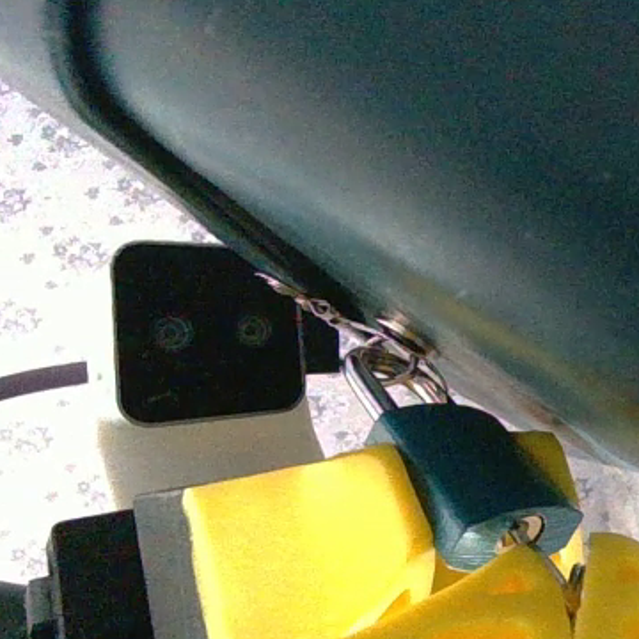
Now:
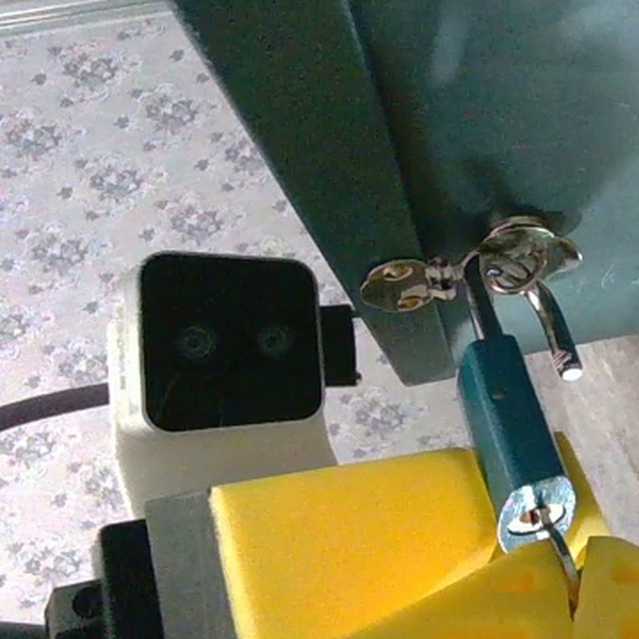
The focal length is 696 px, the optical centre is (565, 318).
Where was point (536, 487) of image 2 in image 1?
moved
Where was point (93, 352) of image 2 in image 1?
hidden
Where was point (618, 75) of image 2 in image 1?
moved
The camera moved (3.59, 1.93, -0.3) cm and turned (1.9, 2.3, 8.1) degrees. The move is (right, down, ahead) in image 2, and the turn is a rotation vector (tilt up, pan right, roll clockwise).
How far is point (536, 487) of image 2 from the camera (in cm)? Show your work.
Same point in image 1: it moved, so can't triangulate
Depth by eye ~ 9.0 cm
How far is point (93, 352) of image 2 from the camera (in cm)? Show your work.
Same point in image 1: hidden, so can't triangulate
Depth by eye ~ 66.5 cm
